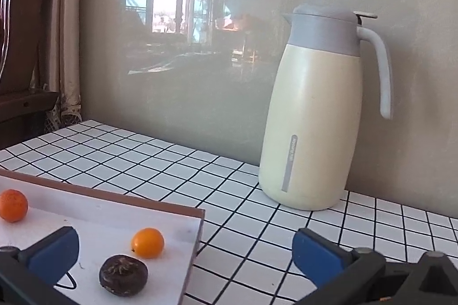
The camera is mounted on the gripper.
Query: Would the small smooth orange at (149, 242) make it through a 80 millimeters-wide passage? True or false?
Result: True.
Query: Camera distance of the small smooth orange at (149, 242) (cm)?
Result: Estimated at 32.7 centimeters.
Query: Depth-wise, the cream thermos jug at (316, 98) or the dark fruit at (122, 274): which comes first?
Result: The dark fruit, by the look of it.
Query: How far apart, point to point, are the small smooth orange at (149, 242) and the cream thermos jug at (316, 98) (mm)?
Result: Roughly 267 millimeters in a straight line.
